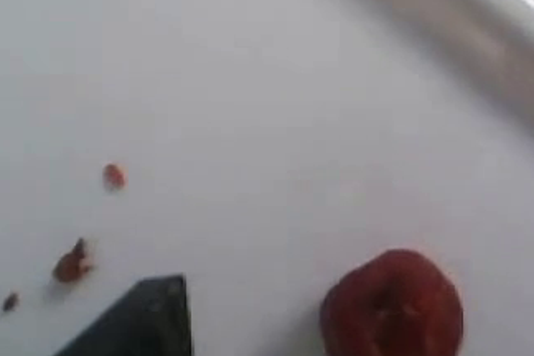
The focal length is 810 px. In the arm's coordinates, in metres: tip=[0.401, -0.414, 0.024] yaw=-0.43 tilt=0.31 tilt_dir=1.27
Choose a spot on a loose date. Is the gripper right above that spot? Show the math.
Loose date: pixel (393, 320)
Spot straight below the gripper: (377, 299)
Gap right in the picture ~ 0.003 m
Gap up in the picture ~ -0.003 m
Picture right, in the arm's axes = (cos(yaw), sin(yaw)) = (cos(-0.43), sin(-0.43)) = (0.909, -0.417)
Picture up, in the arm's axes = (-sin(yaw), cos(yaw)) = (0.417, 0.909)
Move = gap right * picture right + gap up * picture up = 0.003 * (0.909, -0.417) + (-0.003) * (0.417, 0.909) = (0.001, -0.004) m
Target = tip + move = (0.401, -0.414) + (0.001, -0.004) = (0.402, -0.418) m
Distance to move = sqrt(0.001**2 + (-0.004)**2) = 0.004 m
Lined up (within 0.02 m)? 0.004 < 0.02, so yes
